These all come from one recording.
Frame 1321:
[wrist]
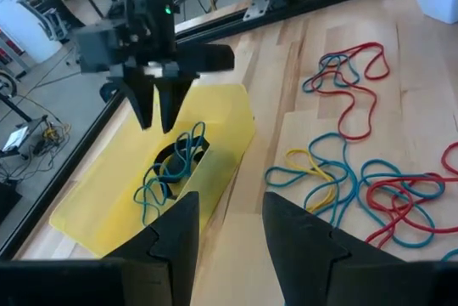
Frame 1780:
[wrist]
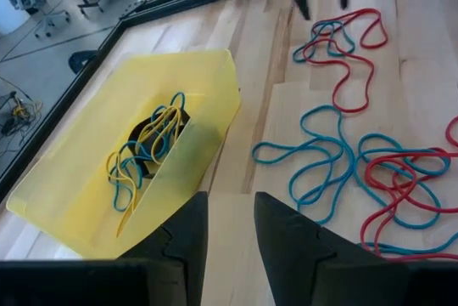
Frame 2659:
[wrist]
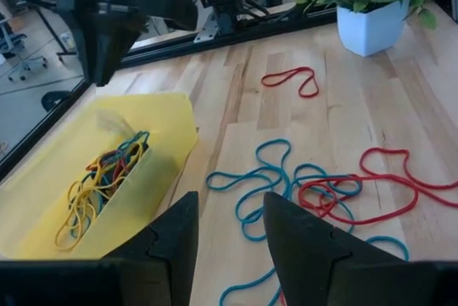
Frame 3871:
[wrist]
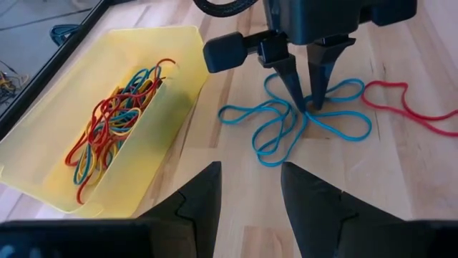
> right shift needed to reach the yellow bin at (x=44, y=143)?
No.
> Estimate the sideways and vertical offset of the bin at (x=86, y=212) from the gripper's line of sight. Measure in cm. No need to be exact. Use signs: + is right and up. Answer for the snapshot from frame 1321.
(-18, -15)
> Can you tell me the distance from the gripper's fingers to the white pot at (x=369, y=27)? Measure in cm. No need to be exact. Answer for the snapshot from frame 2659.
39
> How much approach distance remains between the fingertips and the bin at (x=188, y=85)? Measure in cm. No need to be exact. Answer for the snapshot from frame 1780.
31
